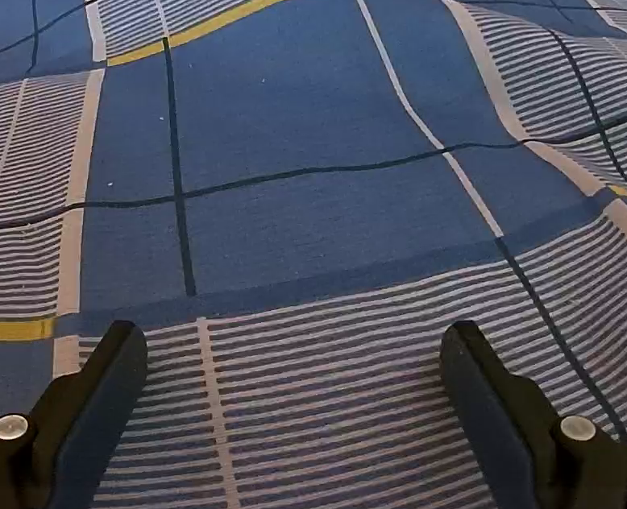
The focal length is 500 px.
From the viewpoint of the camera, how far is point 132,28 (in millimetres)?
230

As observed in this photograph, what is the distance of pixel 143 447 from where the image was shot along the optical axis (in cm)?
10.6

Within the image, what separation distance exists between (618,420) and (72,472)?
124 millimetres

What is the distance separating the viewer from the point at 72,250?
0.476 feet

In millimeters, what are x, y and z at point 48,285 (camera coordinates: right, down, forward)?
(-80, 11, 136)

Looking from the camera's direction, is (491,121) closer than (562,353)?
No

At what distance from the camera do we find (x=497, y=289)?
0.456 feet

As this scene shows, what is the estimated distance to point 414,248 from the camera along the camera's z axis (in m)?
0.149

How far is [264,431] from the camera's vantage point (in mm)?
111

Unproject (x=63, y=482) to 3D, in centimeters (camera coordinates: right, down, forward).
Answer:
(-3.9, 3.7, 6.6)

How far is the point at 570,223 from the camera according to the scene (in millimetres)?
150

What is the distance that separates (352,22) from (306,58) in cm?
2.7

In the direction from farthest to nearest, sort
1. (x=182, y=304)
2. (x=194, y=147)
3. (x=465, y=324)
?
(x=194, y=147) > (x=182, y=304) > (x=465, y=324)

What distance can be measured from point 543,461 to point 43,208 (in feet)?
0.545

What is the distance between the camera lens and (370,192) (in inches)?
6.48

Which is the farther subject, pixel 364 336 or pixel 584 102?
pixel 584 102

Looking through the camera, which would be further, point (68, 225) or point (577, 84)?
point (577, 84)

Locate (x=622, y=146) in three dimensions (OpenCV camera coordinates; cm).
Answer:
(13.3, -4.2, 17.9)

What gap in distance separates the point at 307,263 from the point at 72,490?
9.4cm

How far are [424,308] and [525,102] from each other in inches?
4.52

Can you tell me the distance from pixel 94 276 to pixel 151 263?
1.8cm

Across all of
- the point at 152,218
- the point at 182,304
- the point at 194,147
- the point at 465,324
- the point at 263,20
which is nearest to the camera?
the point at 465,324

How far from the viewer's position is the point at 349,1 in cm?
20.5
